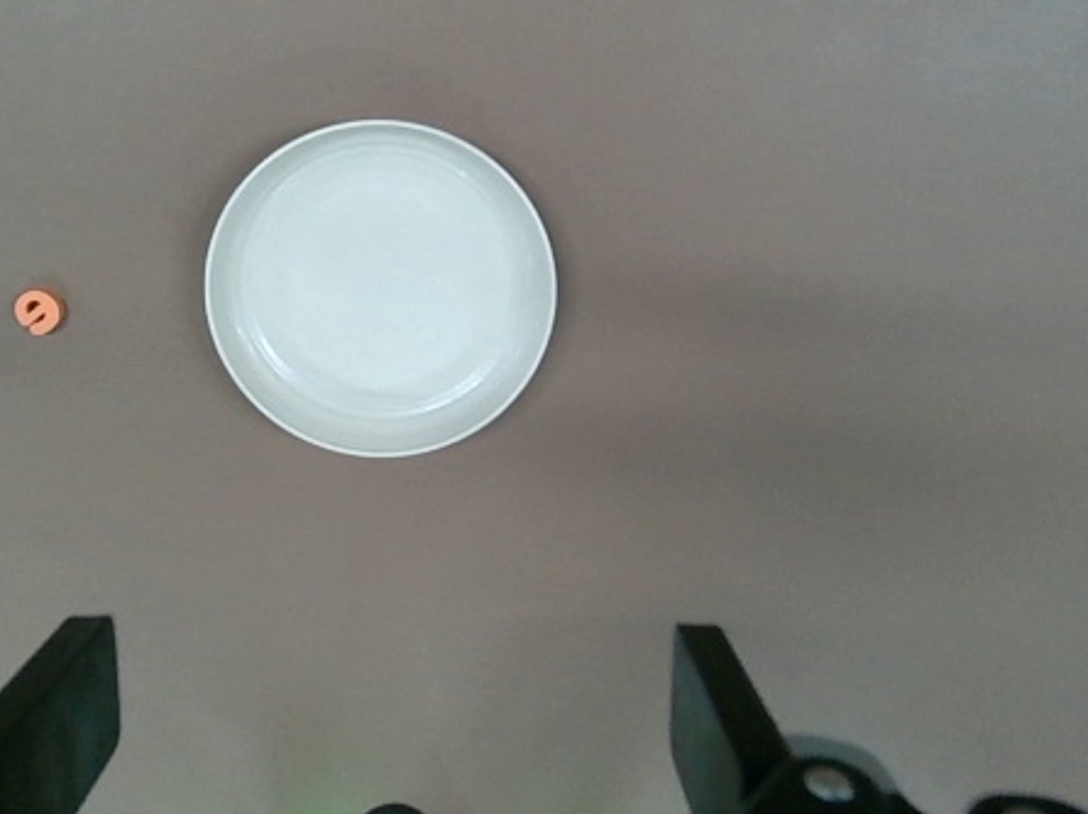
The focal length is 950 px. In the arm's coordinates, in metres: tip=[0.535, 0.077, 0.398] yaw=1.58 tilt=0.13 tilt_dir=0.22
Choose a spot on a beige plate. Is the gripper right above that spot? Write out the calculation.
Beige plate: pixel (380, 289)
Spot straight below the gripper: (420, 234)
Error right in the picture ≈ -0.024 m
Error up in the picture ≈ -0.033 m
Picture right, in the arm's axes = (cos(yaw), sin(yaw)) = (cos(1.58), sin(1.58)) = (-0.009, 1.000)
Picture up, in the arm's axes = (-sin(yaw), cos(yaw)) = (-1.000, -0.009)
Move = error right × picture right + error up × picture up = -0.024 × (-0.009, 1.000) + (-0.033) × (-1.000, -0.009) = (0.033, -0.024) m
Goal = tip + move = (0.535, 0.077) + (0.033, -0.024) = (0.568, 0.053) m
Length of the move = √(0.033² + (-0.024)²) = 0.041 m
Lined up (within 0.02 m)? 0.041 ≥ 0.02, so no
